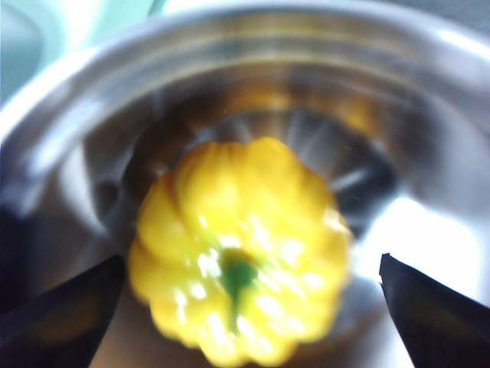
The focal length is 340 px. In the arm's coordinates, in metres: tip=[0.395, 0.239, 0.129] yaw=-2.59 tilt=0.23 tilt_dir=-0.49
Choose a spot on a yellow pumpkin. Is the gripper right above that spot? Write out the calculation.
Yellow pumpkin: at (241, 245)
Where the gripper would land: (253, 265)
Gap right in the picture ≈ -0.004 m
Gap up in the picture ≈ 0.009 m
Picture right, in the arm's axes = (cos(yaw), sin(yaw)) = (cos(-2.59), sin(-2.59)) = (-0.852, -0.524)
Picture up, in the arm's axes = (-sin(yaw), cos(yaw)) = (0.524, -0.852)
Move = gap right * picture right + gap up * picture up = -0.004 * (-0.852, -0.524) + 0.009 * (0.524, -0.852) = (0.008, -0.006) m
Target = tip + move = (0.395, 0.239) + (0.008, -0.006) = (0.403, 0.233) m
Length of the move = sqrt(0.008^2 + (-0.006)^2) = 0.010 m
Lined up (within 0.02 m)? 0.010 < 0.02, so yes
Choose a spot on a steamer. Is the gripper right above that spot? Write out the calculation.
Steamer: at (230, 31)
Where the gripper would land: (253, 265)
Gap right in the picture ≈ -0.015 m
Gap up in the picture ≈ 0.088 m
Picture right, in the arm's axes = (cos(yaw), sin(yaw)) = (cos(-2.59), sin(-2.59)) = (-0.852, -0.524)
Picture up, in the arm's axes = (-sin(yaw), cos(yaw)) = (0.524, -0.852)
Move = gap right * picture right + gap up * picture up = -0.015 * (-0.852, -0.524) + 0.088 * (0.524, -0.852) = (0.059, -0.067) m
Target = tip + move = (0.395, 0.239) + (0.059, -0.067) = (0.454, 0.172) m
Length of the move = sqrt(0.059^2 + (-0.067)^2) = 0.089 m
Lined up (within 0.02 m)? 0.089 >= 0.02, so no
